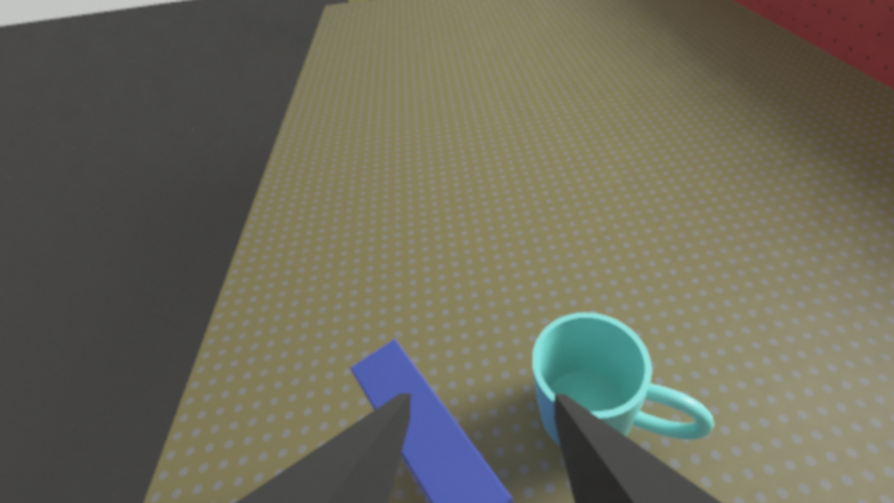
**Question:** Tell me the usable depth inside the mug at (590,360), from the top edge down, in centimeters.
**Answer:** 6.6

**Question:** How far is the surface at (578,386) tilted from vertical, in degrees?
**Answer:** 90

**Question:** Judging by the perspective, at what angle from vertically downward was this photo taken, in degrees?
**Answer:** 45

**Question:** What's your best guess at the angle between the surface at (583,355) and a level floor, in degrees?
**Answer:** 86

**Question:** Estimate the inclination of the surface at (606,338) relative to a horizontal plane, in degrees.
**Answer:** 88

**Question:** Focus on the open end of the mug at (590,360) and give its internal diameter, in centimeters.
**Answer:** 6.7

